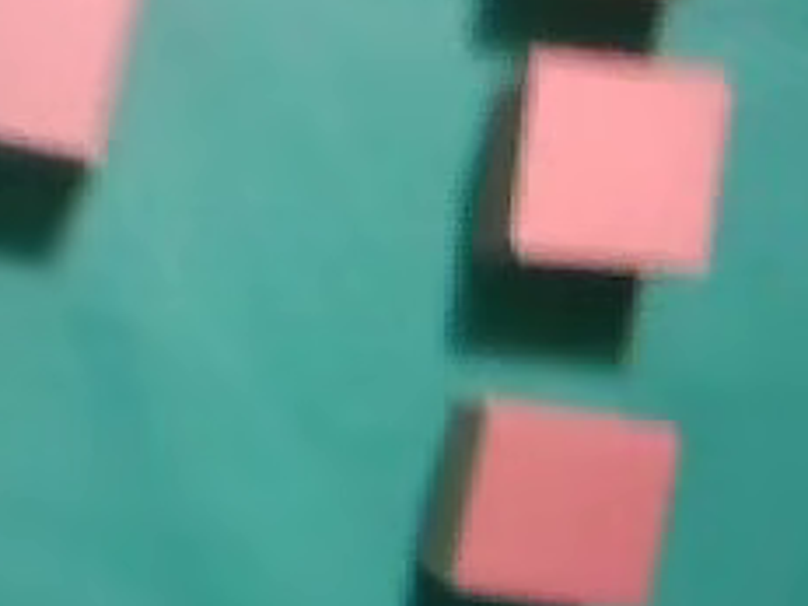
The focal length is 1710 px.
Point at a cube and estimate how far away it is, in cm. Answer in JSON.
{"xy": [547, 516], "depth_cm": 25.9}
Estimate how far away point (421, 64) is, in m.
0.28
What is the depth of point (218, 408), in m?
0.28
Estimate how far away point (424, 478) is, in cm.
28.2
